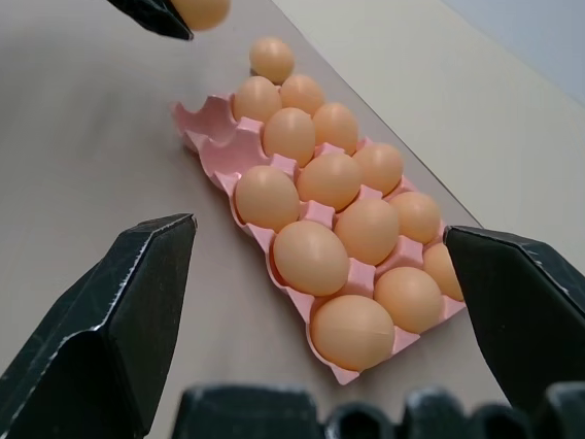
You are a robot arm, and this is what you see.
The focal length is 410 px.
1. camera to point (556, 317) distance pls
I'd estimate 6.4 cm.
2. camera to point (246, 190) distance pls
I'd estimate 24.5 cm.
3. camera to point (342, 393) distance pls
I'd estimate 22.5 cm.
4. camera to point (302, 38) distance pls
I'd estimate 48.9 cm.
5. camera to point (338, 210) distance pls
I'd estimate 27.3 cm.
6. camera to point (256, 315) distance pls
I'd estimate 24.2 cm.
